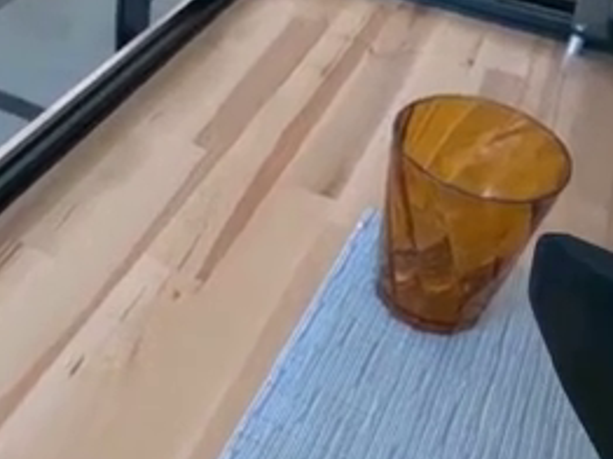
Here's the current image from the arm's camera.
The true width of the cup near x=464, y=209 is 8 centimeters.
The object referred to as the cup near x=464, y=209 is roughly 13 centimeters long.
